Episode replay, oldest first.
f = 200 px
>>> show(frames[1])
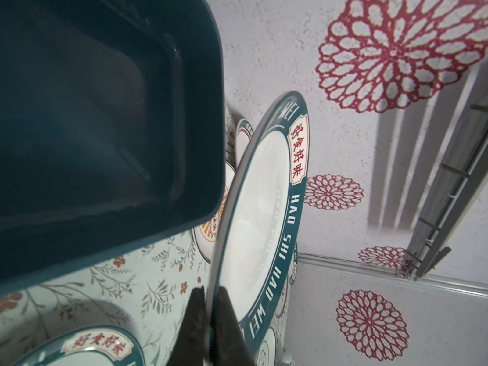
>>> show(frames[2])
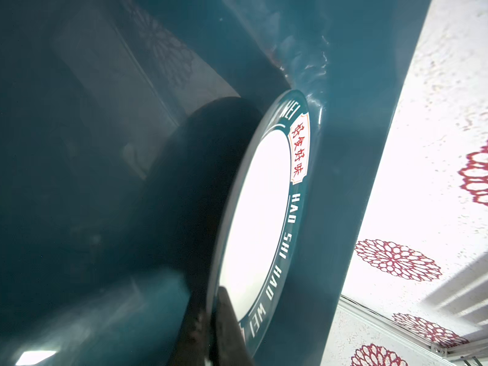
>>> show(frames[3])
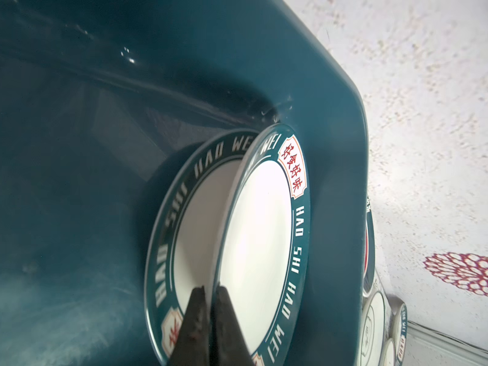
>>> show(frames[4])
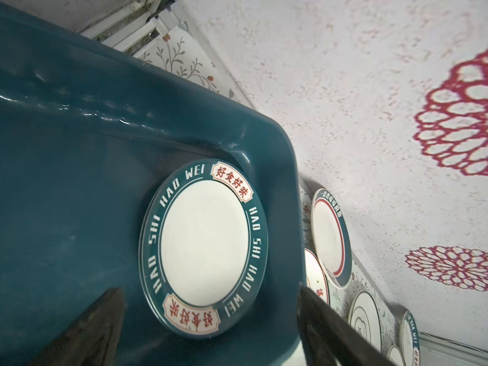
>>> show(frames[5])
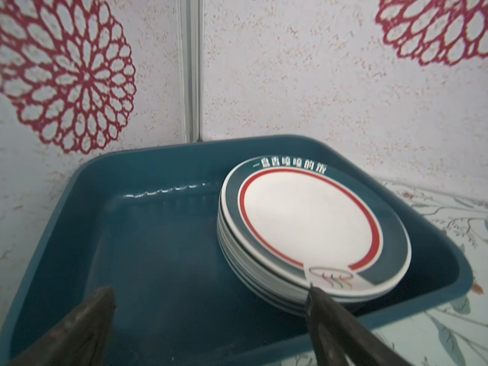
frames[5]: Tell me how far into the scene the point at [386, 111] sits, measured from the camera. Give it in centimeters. 40.0 centimeters.
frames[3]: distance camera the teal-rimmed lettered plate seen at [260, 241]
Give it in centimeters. 17.3 centimeters.
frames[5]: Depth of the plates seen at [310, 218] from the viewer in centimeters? 25.1 centimeters.
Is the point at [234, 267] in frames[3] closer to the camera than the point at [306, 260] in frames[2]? Yes.
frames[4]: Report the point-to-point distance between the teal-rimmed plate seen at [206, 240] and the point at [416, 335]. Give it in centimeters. 92.5 centimeters.
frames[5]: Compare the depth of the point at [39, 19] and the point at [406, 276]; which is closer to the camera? The point at [39, 19].
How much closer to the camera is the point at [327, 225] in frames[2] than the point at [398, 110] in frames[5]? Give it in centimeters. 14.6 centimeters.
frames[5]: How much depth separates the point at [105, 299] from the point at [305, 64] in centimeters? 30.7 centimeters.
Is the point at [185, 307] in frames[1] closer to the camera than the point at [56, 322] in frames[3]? No.
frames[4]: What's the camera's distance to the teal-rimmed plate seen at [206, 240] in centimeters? 23.5 centimeters.
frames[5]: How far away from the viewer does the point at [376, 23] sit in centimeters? 34.1 centimeters.
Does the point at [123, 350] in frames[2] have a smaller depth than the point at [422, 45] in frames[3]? Yes.
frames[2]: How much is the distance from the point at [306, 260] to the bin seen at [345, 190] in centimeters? 8.7 centimeters.
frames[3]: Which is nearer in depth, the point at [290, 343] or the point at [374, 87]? The point at [290, 343].
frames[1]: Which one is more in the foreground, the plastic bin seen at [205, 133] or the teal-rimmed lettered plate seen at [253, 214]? The teal-rimmed lettered plate.
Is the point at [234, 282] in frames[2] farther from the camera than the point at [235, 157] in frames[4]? No.
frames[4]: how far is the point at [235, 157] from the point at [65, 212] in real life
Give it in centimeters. 20.8 centimeters.
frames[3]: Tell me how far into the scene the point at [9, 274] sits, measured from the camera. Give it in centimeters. 7.5 centimeters.
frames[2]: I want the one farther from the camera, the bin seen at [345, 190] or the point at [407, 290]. The point at [407, 290].
